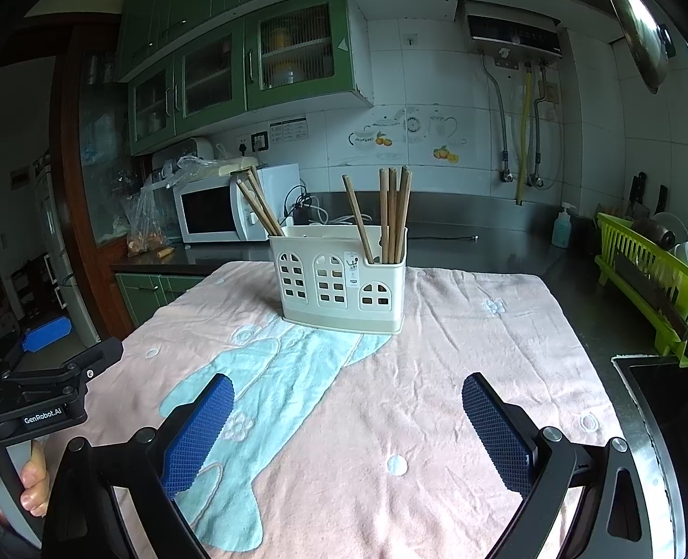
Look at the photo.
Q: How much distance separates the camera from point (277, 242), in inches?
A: 15.7 in
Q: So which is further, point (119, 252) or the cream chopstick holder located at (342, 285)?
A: point (119, 252)
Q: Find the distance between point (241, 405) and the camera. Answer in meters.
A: 0.292 m
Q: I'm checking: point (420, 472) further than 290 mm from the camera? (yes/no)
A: no
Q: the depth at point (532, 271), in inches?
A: 24.2 in
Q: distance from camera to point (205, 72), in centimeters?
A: 76.8 cm
